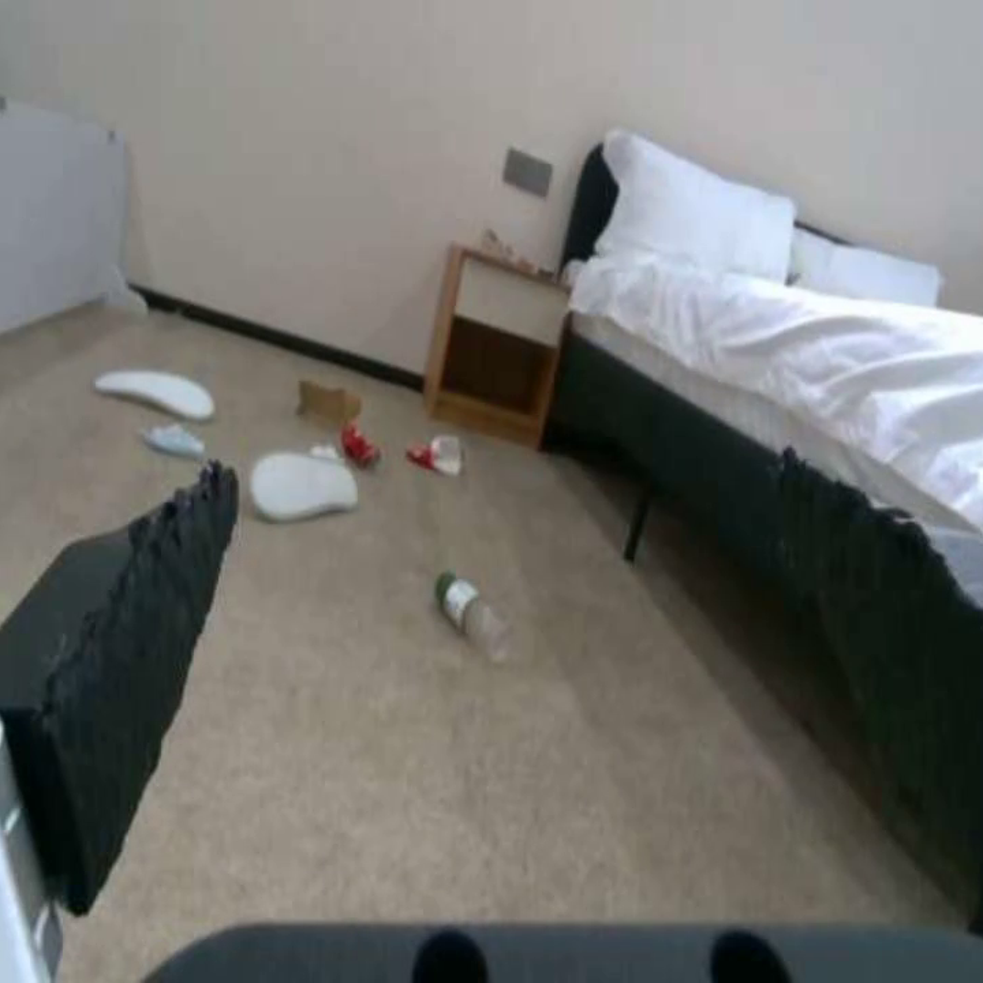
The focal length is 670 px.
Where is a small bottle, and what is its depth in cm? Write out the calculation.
Position in the image: (463, 602)
Endpoints: (438, 579), (505, 647)
Span in pixels = √((505 − 438)² + (647 − 579)²) = 95 px
Actual span ≈ 16.0 cm
Distance = focal length × actual span ÷ span in pixels = 670 × 16.0 ÷ 95 = 112.8 cm
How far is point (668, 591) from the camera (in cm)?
158.5
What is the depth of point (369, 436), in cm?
193.8
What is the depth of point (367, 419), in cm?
207.1
